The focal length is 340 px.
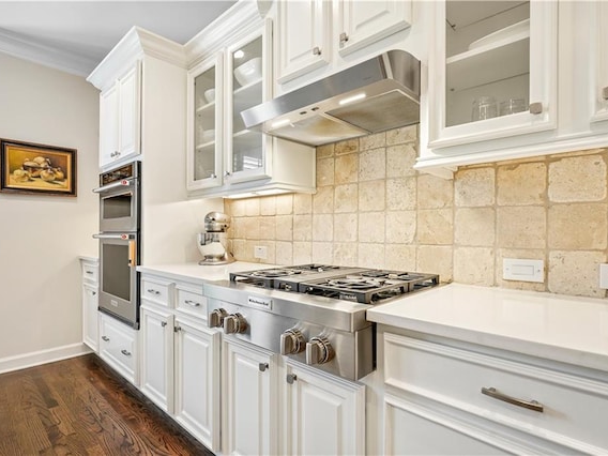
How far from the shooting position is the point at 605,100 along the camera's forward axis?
90 centimetres

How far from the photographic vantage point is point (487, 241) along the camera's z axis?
1.40 metres

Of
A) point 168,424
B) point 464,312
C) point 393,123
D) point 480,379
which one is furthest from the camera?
point 168,424

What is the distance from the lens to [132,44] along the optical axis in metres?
2.28

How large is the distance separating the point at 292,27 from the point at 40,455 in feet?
8.26

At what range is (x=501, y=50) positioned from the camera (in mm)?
1115

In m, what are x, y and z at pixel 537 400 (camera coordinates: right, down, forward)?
(0.51, 0.38, 0.76)

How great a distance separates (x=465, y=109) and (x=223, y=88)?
58.9 inches

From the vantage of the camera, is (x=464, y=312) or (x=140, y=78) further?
(x=140, y=78)

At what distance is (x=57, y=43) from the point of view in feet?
9.58

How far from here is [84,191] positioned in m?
3.27

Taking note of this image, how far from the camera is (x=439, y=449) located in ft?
2.95

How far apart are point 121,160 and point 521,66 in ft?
8.13

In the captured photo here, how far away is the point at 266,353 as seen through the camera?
4.39ft

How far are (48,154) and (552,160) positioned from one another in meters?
3.71

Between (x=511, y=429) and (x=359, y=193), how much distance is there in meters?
1.23

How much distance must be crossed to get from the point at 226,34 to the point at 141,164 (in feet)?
3.25

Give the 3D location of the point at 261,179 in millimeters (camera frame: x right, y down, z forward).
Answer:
(-237, -272, 1904)

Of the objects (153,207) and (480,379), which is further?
(153,207)

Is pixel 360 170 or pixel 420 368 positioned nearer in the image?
pixel 420 368

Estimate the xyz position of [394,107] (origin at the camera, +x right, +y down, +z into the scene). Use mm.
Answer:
(374, -499, 1424)

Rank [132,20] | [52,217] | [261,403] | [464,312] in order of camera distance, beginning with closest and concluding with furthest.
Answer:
1. [464,312]
2. [261,403]
3. [132,20]
4. [52,217]

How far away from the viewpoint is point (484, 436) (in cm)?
83
